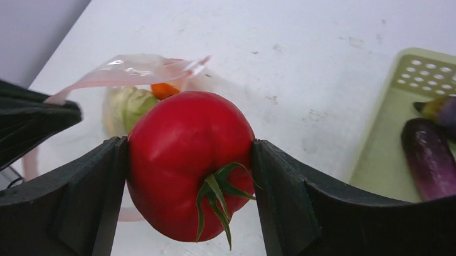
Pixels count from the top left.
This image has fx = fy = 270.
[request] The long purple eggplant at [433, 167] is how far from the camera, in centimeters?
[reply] It's 31 centimeters away.
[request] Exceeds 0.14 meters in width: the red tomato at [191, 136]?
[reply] no
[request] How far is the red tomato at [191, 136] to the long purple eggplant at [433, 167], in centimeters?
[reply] Somewhere around 33 centimeters.
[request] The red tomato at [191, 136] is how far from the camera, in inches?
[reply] 5 inches from the camera.
